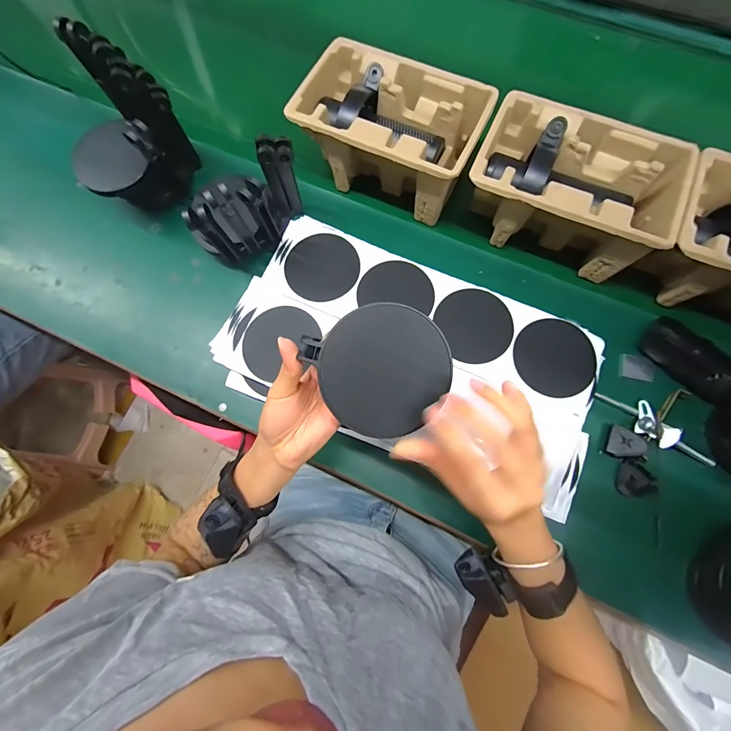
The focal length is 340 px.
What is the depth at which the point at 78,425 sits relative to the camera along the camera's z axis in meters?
1.200

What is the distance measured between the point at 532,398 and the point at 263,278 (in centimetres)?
36.0

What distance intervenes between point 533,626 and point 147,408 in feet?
3.968

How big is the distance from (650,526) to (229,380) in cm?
50.6

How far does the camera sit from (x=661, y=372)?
0.414 metres

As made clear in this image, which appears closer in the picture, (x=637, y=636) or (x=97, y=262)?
(x=97, y=262)

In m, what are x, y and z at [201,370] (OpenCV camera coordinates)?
(-0.209, 0.007, 0.438)

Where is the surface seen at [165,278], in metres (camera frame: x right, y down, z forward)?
(-0.280, -0.121, 0.480)

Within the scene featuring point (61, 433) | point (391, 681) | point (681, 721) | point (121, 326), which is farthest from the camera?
point (61, 433)

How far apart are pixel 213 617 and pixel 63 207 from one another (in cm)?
60.8

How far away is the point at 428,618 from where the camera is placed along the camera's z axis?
393 mm

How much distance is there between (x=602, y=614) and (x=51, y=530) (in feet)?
3.493

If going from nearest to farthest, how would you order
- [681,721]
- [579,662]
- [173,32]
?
[579,662] → [681,721] → [173,32]

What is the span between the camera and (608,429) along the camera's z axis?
15.83 inches

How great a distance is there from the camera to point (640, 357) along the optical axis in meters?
0.425

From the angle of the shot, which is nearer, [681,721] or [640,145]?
[640,145]

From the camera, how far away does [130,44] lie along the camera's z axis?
890 millimetres

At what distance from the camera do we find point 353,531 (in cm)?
42.4

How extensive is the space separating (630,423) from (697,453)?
8.0cm

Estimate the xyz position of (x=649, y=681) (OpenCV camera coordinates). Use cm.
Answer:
(45.3, 50.3, 54.9)

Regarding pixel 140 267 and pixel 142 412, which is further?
pixel 142 412

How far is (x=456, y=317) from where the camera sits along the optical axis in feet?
1.381

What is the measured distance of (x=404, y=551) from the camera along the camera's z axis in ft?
1.430
